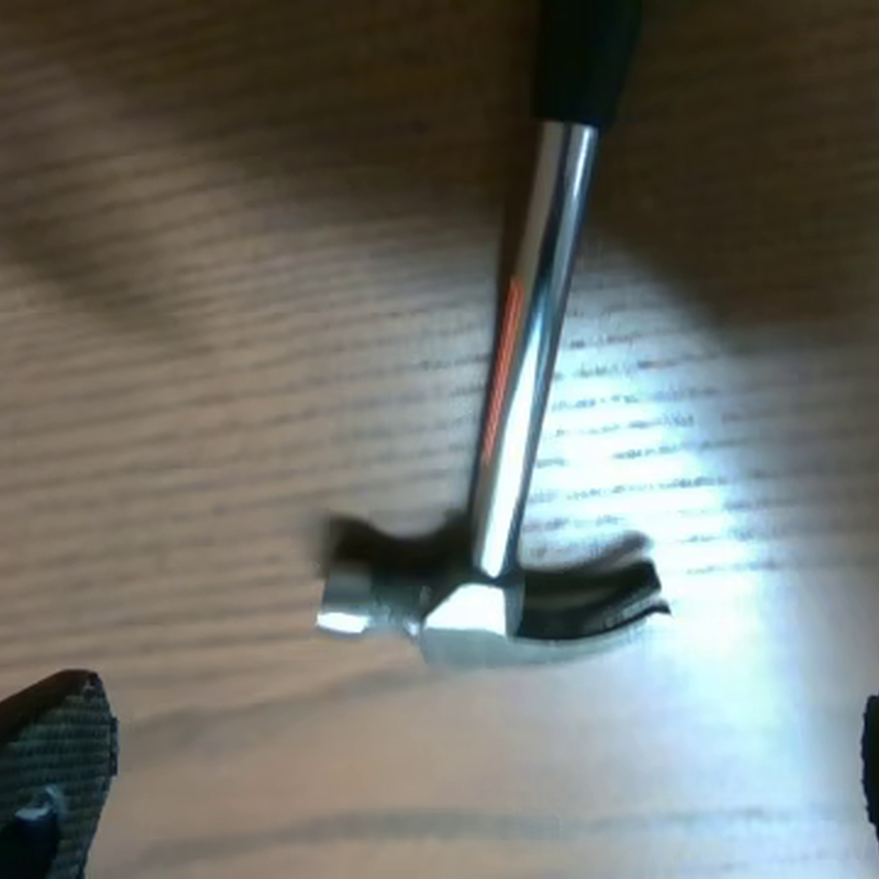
Pushed sideways the short way to the frame's border, which border does the black handle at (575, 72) hit, left or right? -> right
Which side edge of the image, right or left, would the black handle reach first if pushed sideways along the shortest route out? -> right
